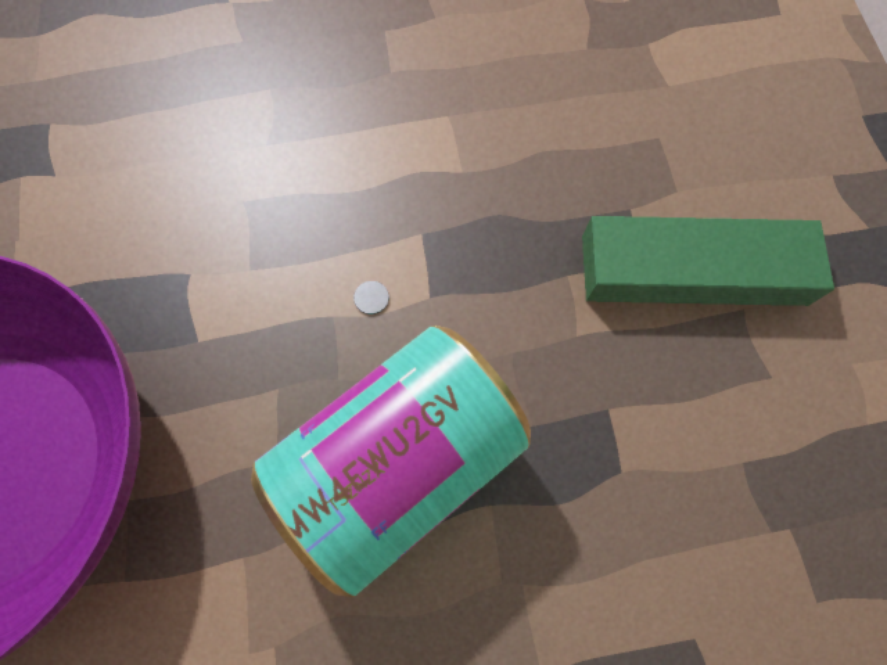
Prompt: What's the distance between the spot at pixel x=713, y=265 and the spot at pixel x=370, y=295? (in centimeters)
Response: 18.8

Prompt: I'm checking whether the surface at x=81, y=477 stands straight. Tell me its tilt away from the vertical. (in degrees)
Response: 90

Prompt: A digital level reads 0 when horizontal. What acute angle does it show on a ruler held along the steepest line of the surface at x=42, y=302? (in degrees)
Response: 51

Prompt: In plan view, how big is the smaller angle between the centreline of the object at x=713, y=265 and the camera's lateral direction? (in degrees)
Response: 1

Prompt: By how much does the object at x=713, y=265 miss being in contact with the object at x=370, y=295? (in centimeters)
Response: 11.2

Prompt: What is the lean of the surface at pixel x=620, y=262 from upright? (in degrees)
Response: 90

